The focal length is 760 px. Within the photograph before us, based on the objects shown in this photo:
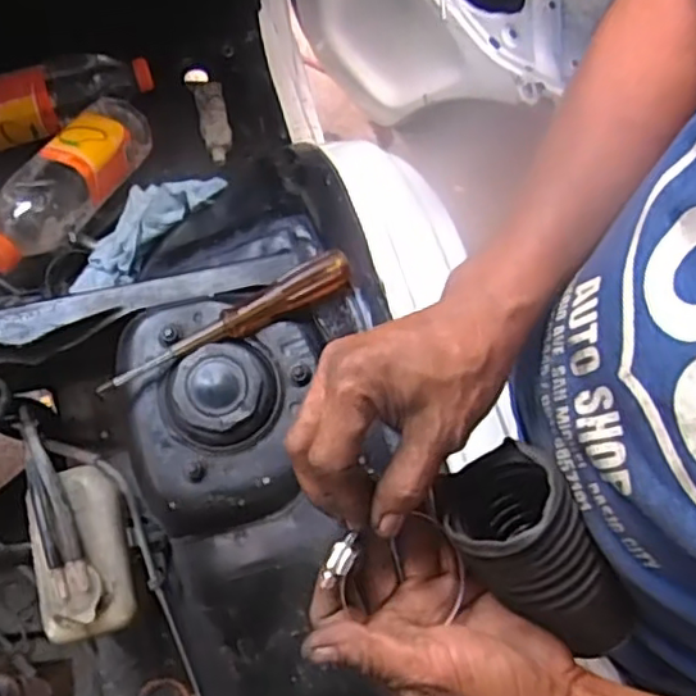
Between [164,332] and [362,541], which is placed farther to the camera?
[164,332]

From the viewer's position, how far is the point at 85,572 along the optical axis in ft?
1.917

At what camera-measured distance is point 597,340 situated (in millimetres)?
360

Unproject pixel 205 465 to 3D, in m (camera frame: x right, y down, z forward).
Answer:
(-0.105, 0.086, 0.557)

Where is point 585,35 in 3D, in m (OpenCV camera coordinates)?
(0.187, -0.248, 0.600)

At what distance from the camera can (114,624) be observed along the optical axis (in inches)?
23.38

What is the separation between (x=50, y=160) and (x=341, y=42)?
0.373m

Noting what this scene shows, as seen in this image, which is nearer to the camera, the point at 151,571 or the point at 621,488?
the point at 621,488

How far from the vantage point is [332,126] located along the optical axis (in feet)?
5.452

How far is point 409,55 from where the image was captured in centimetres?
81.4

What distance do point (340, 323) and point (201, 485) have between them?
0.524ft

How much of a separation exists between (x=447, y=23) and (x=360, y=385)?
495 mm

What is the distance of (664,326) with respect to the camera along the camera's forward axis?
32.1 cm

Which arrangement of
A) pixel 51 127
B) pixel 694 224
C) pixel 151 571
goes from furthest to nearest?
pixel 51 127 > pixel 151 571 > pixel 694 224

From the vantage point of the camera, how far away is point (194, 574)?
0.593 m

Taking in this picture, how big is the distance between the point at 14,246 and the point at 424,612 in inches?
21.68

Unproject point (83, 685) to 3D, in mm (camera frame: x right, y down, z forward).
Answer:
(-255, 324, 738)

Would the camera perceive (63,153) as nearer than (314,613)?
No

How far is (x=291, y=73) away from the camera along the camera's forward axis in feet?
3.352

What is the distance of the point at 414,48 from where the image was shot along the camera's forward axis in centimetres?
79.7

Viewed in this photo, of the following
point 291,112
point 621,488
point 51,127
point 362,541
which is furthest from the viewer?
point 291,112

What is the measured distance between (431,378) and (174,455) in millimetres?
258

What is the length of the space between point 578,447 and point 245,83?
28.76 inches
